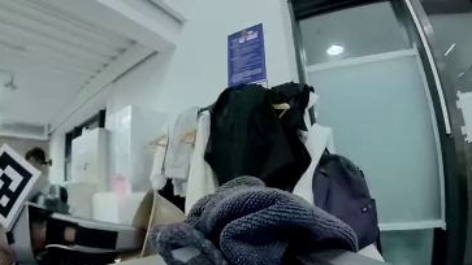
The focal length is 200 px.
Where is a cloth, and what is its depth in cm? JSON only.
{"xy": [260, 144], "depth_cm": 75.9}
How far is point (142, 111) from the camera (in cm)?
141.0
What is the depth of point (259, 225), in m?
0.08
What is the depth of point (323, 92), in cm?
140.6
